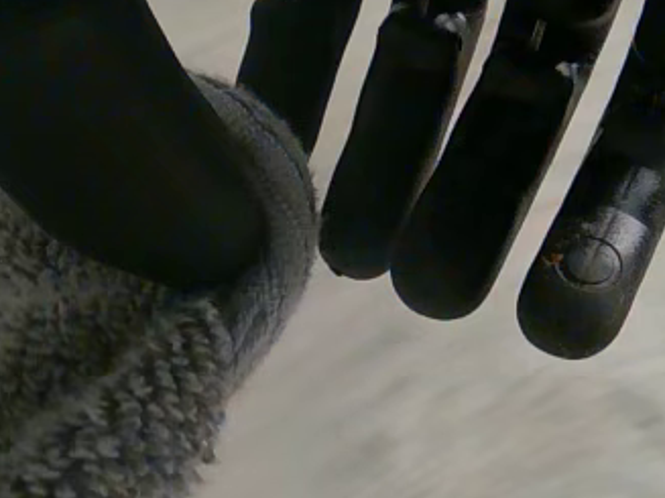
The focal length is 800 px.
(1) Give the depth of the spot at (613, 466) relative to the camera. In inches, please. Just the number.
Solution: 21.6
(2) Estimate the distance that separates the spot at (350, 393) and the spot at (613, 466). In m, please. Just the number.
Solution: 0.191
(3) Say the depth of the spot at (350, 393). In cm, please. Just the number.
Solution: 57.0
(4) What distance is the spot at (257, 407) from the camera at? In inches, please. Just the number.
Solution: 22.4
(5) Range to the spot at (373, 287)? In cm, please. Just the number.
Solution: 59.8
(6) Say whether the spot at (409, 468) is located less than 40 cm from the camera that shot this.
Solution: no
